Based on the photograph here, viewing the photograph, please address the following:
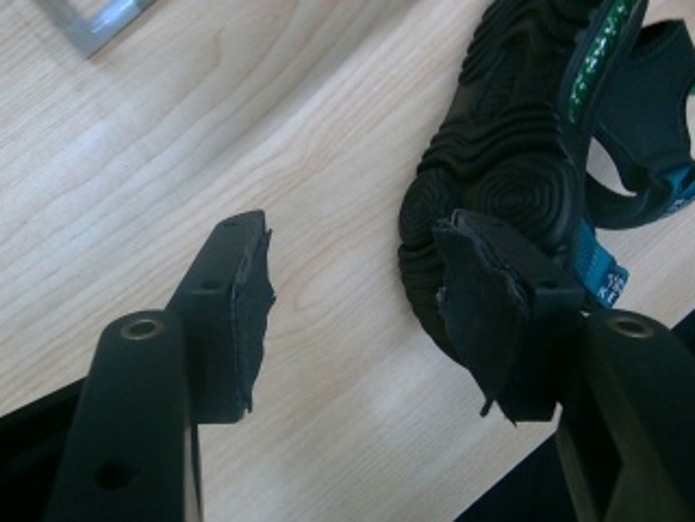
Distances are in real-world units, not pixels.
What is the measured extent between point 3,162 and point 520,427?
282mm

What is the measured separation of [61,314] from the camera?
21.8cm

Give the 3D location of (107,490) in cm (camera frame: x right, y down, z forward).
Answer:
(-2.5, 2.4, 4.8)

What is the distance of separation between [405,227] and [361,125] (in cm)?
5.7

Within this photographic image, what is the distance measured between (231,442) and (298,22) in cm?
20.7

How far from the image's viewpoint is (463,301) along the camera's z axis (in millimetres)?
105

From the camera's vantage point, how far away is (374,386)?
0.753ft

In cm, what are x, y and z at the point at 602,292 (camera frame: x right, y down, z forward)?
(9.6, 1.2, 18.1)

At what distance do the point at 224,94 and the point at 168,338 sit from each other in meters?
0.18

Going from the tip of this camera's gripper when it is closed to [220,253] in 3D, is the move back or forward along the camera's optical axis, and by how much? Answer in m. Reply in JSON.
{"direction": "back", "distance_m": 0.018}

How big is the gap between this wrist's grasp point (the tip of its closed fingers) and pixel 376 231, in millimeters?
122

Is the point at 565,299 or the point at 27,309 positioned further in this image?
the point at 27,309

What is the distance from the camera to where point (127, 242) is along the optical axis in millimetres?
221

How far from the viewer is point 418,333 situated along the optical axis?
0.23 m

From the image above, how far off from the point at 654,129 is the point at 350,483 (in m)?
0.20

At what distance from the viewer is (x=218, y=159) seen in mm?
226

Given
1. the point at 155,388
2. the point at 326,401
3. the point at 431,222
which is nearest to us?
the point at 155,388

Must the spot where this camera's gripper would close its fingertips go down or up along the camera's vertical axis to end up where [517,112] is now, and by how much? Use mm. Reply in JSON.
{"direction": "up", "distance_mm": 59}

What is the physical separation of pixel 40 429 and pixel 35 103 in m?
0.21

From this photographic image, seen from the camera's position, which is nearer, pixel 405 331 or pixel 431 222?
pixel 431 222

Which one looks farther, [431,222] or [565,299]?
[431,222]

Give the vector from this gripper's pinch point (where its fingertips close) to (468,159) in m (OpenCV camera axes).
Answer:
(0.044, -0.043, 0.081)

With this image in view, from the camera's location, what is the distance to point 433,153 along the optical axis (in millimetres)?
216

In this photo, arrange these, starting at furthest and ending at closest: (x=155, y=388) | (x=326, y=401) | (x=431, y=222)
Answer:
1. (x=326, y=401)
2. (x=431, y=222)
3. (x=155, y=388)

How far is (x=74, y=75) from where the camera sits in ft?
0.73

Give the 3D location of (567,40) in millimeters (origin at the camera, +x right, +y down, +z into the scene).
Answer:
(82, -82, 178)

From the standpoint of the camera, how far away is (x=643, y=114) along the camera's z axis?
188mm
